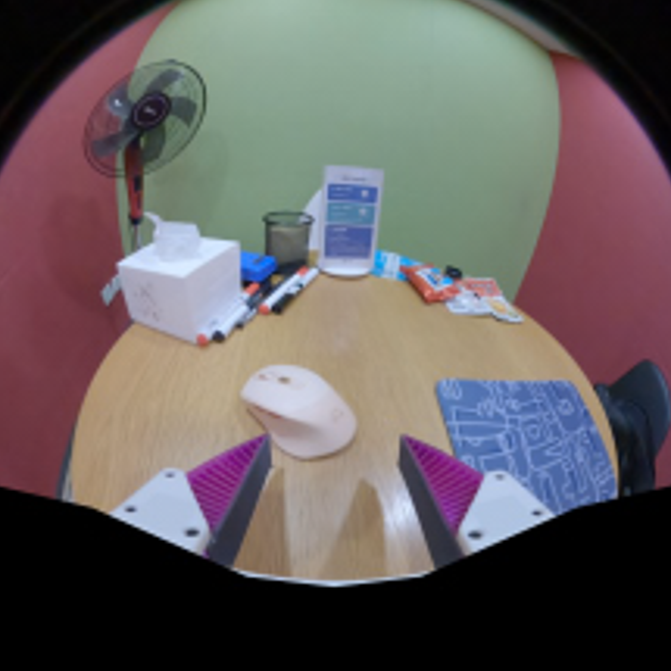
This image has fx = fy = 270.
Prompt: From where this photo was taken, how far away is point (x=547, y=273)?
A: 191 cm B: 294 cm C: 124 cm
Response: C

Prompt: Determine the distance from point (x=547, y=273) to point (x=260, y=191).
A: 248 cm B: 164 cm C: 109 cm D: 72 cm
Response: B

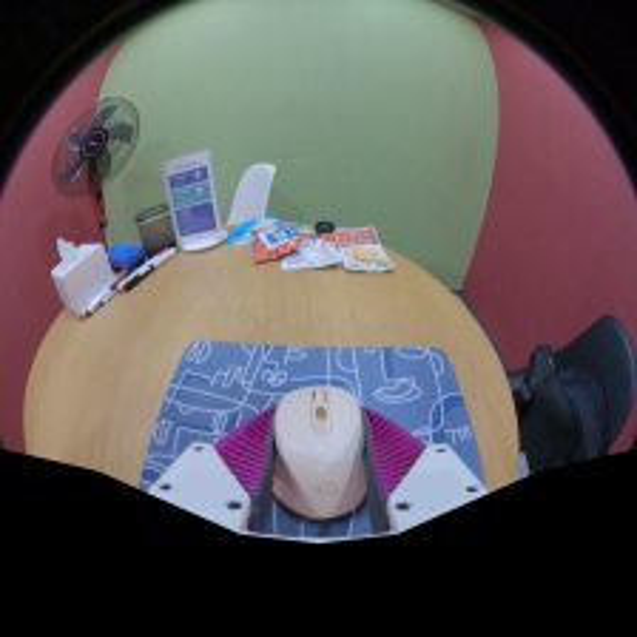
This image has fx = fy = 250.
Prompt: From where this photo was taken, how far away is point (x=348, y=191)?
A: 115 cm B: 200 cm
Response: A

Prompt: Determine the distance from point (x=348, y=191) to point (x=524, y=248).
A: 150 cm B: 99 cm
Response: B

